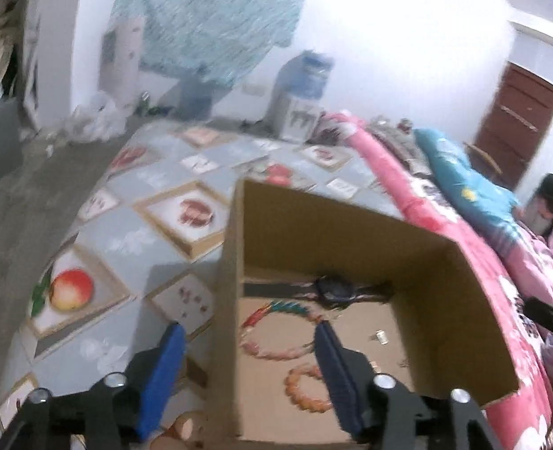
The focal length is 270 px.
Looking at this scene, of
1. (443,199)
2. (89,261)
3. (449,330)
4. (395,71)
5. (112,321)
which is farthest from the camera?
(395,71)

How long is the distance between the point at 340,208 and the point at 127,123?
6.038 feet

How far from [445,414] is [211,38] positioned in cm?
219.9

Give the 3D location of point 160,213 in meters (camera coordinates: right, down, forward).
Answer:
(-0.156, -0.018, 0.348)

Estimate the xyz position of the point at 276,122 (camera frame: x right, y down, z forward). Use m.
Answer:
(0.018, -0.811, 2.076)

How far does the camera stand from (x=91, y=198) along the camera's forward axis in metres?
0.328

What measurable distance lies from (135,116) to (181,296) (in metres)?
1.966

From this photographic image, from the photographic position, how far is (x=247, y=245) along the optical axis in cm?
30.4

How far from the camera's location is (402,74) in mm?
1962

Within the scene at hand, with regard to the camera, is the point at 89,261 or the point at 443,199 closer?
the point at 89,261

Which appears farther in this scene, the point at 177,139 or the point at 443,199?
the point at 443,199

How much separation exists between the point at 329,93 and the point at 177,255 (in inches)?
84.73

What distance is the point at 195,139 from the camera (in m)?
0.557

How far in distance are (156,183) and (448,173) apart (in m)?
0.834

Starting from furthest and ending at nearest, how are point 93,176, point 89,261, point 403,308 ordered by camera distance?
point 93,176 → point 403,308 → point 89,261

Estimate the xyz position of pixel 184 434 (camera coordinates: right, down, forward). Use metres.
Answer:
(-0.071, 0.166, 0.164)

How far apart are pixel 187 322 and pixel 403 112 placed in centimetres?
258.2

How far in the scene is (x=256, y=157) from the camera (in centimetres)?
56.7

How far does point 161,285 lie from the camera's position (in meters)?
0.266

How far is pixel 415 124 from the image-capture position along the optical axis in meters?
2.283

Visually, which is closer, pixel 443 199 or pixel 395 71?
pixel 443 199

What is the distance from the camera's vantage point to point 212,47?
5.540ft

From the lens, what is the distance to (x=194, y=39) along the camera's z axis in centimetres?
161.7
